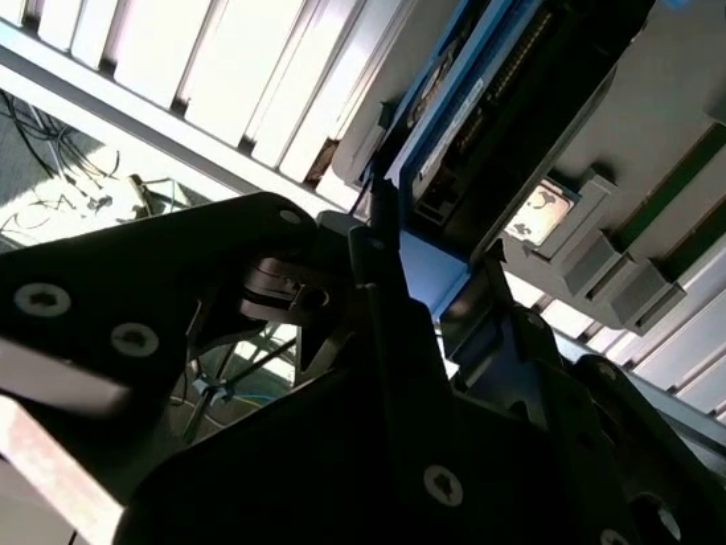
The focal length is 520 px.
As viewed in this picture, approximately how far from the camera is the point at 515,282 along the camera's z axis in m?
0.314

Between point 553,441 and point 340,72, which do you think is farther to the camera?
point 340,72

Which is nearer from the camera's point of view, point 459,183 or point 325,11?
point 459,183

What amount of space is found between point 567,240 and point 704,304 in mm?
110

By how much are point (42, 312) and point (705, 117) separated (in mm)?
289

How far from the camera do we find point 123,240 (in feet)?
0.279

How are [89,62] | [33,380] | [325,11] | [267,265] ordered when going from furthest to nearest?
[89,62] → [325,11] → [267,265] → [33,380]

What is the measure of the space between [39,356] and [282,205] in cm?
5.9

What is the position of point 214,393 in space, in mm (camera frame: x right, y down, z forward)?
(-296, 243, 1060)

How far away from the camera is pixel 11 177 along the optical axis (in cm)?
124.8

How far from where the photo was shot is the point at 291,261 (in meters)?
0.105

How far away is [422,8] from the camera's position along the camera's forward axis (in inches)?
9.33

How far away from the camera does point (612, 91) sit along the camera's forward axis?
247mm

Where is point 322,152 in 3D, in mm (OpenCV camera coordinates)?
(-22, -66, 287)

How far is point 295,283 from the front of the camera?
0.108m

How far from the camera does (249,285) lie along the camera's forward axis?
4.10 inches

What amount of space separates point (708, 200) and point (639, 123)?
2.35 inches

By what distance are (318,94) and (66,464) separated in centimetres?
23.6

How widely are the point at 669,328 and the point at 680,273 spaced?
6.1cm

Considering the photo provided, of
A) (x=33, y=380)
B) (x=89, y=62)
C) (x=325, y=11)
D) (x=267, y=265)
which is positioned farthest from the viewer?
(x=89, y=62)

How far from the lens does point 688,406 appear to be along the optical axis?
1.160 feet

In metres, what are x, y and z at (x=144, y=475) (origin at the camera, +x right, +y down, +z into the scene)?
(-0.026, 0.024, 0.063)
